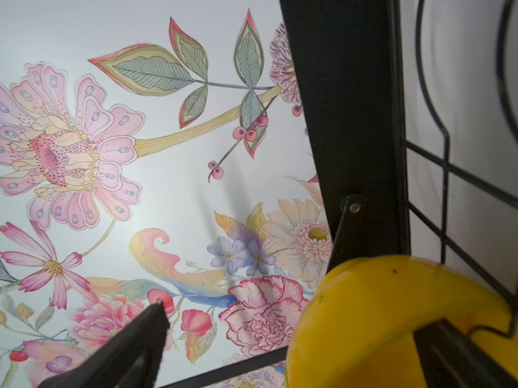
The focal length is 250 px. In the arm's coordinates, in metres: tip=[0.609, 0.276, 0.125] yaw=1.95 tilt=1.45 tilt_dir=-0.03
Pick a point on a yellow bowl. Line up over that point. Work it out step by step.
Yellow bowl: pixel (352, 364)
Spot straight below the gripper: (387, 285)
Error right in the picture ≈ 0.012 m, after correcting for the viewing angle (in raw pixels, the point is left of the landing spot)
Error up in the picture ≈ 0.012 m, after correcting for the viewing angle (in raw pixels, the point is below the landing spot)
Picture right, in the arm's axes = (cos(yaw), sin(yaw)) = (cos(1.95), sin(1.95)) = (-0.370, 0.929)
Picture up, in the arm's axes = (-sin(yaw), cos(yaw)) = (-0.929, -0.370)
Move = error right · picture right + error up · picture up = 0.012 · (-0.370, 0.929) + 0.012 · (-0.929, -0.370) = (-0.016, 0.007) m
Goal = tip + move = (0.609, 0.276) + (-0.016, 0.007) = (0.593, 0.283) m
Distance to move = √((-0.016)² + 0.007²) = 0.017 m
Lined up before the move (within 0.02 m)? 0.017 < 0.02, so yes
